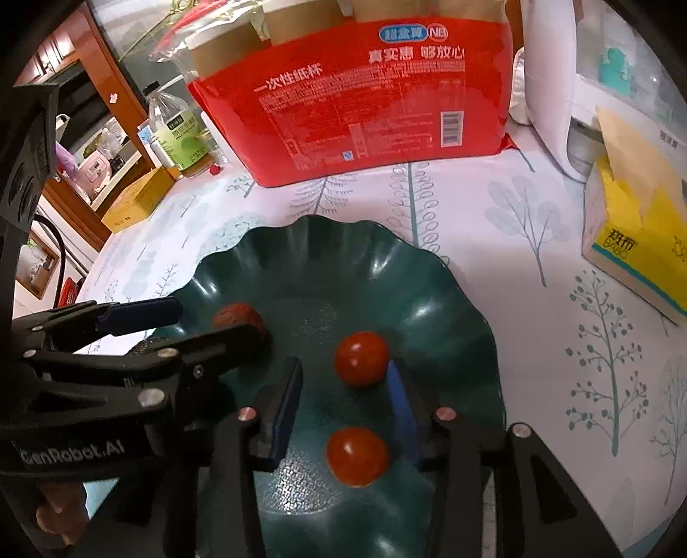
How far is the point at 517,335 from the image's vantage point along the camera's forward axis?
0.128m

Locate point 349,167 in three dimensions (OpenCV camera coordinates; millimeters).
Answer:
(5, -125, 236)

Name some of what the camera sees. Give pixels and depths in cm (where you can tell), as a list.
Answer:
- date [238, 320]
- yellow tissue box [640, 241]
- dark green wavy plate [430, 283]: 13.5 cm
- large red paper-cup package [365, 103]: 16.9 cm

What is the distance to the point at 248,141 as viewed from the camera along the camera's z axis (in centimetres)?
20.0

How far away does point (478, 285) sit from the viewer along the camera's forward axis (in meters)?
0.151

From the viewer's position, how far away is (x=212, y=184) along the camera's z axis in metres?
0.323

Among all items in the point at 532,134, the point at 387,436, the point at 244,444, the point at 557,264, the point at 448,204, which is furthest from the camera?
the point at 532,134

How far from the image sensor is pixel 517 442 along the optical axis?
58 millimetres

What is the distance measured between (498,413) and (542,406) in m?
0.045

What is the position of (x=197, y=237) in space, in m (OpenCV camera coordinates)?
(-0.167, -0.066, 0.259)

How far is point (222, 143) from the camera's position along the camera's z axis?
0.295m

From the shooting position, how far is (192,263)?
237 mm

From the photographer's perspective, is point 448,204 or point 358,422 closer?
point 358,422

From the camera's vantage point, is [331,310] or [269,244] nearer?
[331,310]

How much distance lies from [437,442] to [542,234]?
0.177m

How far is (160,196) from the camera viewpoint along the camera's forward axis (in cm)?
36.9

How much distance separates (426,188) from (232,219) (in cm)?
19.7

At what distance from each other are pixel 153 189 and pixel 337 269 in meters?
0.424
